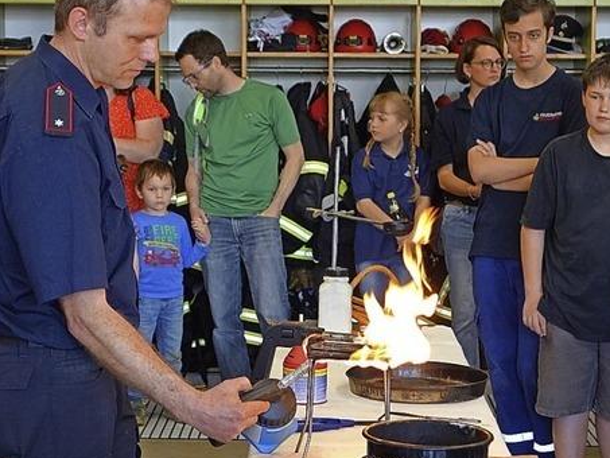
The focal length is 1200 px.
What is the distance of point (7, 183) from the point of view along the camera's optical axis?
6.49ft

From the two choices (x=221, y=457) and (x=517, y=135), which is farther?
(x=221, y=457)

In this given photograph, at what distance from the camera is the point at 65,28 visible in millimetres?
2090

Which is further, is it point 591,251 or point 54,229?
point 591,251

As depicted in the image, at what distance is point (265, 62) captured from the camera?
23.1 feet

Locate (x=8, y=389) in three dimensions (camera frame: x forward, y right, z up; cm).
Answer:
(207, -51, -28)

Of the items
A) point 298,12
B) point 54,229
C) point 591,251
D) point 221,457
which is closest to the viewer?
point 54,229

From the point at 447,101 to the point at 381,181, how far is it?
1.14 meters

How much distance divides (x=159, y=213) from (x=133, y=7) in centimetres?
347

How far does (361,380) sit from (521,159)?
152cm

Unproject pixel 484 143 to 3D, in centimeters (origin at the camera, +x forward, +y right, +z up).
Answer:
(412, 61, 29)

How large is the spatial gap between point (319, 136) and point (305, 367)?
429cm

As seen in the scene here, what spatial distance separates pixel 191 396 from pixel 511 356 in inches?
92.6

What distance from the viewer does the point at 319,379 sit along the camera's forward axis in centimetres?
269

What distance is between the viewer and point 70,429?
209 centimetres

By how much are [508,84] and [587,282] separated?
799mm

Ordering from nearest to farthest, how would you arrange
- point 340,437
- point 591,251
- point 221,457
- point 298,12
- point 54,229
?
point 54,229 → point 340,437 → point 591,251 → point 221,457 → point 298,12

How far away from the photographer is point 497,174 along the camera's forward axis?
403cm

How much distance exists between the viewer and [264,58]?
274 inches

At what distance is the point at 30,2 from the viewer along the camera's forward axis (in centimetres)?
664

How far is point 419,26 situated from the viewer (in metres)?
6.64

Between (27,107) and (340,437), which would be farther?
(340,437)

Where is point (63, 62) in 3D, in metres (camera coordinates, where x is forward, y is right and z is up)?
(2.10, -0.42, 0.29)
